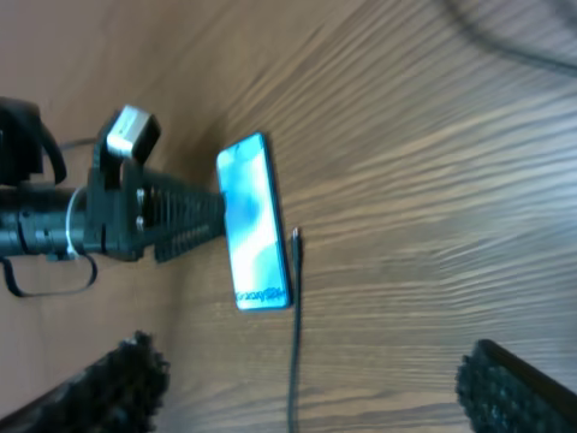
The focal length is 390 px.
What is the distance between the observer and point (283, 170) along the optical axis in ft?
1.12

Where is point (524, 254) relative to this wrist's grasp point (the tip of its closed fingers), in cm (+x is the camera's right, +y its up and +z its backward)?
(12.3, 1.3, -11.0)

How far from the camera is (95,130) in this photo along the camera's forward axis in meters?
0.66

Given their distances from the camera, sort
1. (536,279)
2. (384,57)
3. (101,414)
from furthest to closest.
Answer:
1. (384,57)
2. (536,279)
3. (101,414)

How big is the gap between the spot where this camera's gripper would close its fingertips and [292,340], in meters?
0.26

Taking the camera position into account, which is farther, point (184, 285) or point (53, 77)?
point (53, 77)

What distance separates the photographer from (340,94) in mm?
294

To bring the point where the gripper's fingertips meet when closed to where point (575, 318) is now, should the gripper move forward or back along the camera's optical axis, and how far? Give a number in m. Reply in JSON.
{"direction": "forward", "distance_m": 0.094}

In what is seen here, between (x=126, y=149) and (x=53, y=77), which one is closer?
(x=126, y=149)

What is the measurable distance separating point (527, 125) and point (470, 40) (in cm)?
6.3

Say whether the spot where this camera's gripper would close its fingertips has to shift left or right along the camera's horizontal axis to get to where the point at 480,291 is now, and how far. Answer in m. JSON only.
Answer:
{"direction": "right", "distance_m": 0.107}

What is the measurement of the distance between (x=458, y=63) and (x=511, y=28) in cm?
3.3

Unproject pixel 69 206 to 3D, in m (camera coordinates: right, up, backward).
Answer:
(-0.174, 0.008, -0.325)

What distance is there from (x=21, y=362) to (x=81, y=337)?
0.32 m

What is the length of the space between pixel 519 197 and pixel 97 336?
688 mm

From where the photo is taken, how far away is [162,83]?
19.41 inches

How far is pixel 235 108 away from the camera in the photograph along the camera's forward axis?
1.279ft

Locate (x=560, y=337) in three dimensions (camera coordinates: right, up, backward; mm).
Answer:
(144, -64, -193)

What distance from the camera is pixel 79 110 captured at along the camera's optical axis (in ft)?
2.34

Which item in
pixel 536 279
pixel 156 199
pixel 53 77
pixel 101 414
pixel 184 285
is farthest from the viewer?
pixel 53 77

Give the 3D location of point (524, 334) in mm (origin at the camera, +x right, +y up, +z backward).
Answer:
(132, -66, -206)

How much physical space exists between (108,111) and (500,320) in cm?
60.8

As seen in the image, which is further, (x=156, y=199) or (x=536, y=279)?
(x=156, y=199)

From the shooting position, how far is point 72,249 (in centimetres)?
32.6

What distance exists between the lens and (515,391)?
7.1 centimetres

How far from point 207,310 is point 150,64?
0.32 metres

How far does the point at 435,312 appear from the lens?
24.4cm
